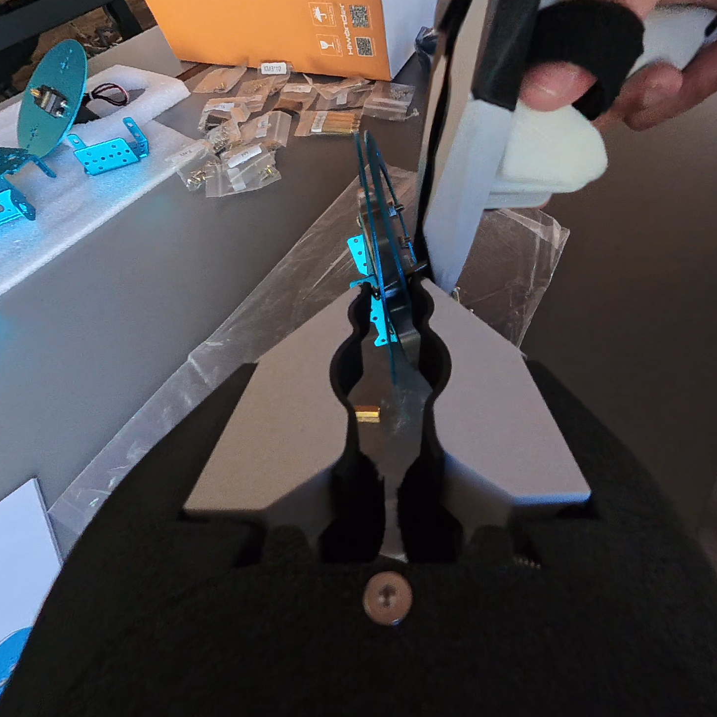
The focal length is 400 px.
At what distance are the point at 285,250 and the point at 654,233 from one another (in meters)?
0.255

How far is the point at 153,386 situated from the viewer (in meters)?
0.258

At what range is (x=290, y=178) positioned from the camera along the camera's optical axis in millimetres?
330

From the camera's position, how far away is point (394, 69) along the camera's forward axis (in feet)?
1.203

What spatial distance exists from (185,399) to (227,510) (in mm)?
197

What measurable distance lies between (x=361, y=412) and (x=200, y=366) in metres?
0.110

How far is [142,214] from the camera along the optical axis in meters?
0.340

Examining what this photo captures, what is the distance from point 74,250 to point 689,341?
0.434 m

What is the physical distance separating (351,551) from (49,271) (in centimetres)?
31.0

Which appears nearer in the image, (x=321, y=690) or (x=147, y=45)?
(x=321, y=690)

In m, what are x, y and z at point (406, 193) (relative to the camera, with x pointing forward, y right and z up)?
(0.295, 0.038, 0.129)

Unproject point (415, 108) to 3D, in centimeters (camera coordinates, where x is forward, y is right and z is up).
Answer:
(34.6, 5.4, 23.4)

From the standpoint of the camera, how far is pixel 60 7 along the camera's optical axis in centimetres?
92.4

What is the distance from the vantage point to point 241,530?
0.065m

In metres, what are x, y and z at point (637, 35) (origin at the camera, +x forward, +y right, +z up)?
(0.107, 0.087, 0.101)

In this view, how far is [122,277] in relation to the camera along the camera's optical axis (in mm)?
309

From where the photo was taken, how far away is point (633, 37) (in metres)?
0.107

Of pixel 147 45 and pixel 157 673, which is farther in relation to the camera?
pixel 147 45

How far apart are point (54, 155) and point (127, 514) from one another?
472 millimetres

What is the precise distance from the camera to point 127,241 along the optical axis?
1.073ft
